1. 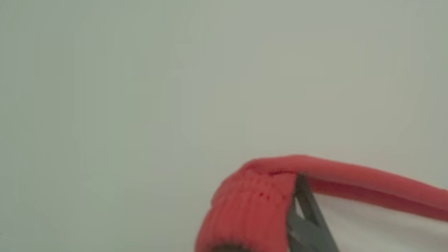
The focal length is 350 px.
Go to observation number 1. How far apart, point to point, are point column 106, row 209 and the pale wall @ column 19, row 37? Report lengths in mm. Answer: roughly 100 millimeters
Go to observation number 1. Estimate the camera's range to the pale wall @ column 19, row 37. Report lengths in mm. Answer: roughly 181 millimeters
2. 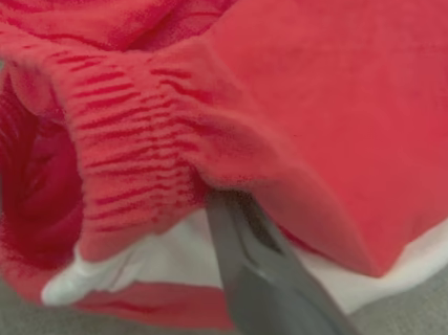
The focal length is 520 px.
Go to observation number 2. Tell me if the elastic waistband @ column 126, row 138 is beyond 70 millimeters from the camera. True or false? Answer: true
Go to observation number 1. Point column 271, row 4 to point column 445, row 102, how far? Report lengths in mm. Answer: roughly 196 millimeters
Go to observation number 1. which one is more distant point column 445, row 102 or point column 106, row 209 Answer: point column 445, row 102
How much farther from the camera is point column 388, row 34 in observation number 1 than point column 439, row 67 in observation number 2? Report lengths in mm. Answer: 49 millimeters
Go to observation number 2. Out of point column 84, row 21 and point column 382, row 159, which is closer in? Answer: point column 84, row 21
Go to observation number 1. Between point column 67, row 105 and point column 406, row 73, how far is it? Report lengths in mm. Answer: roughly 257 millimeters
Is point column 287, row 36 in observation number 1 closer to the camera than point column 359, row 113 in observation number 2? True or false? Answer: false
